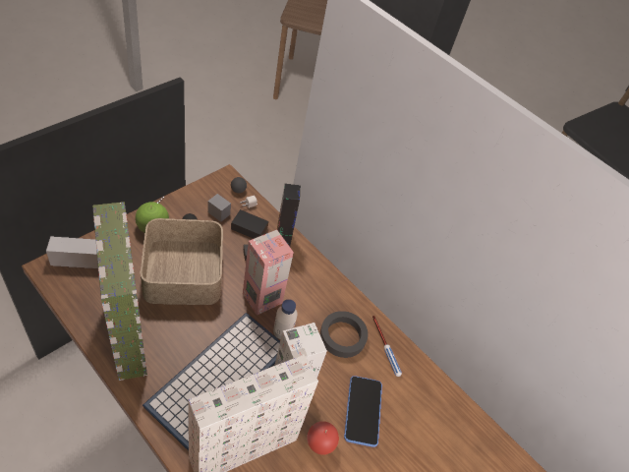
Based on this photo, what's the distance between the block near (219, 207) and the bin near (182, 262)? I need it in feet. Answer in JSON.
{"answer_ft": 0.6}
the spot at (146, 376) or the bin near (182, 262) nearer to camera
Answer in JSON.
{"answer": "spot at (146, 376)"}
From the camera's point of view, is the spot at (508, 414) or the box near (288, 211) farther away? Answer in JSON.
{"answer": "spot at (508, 414)"}
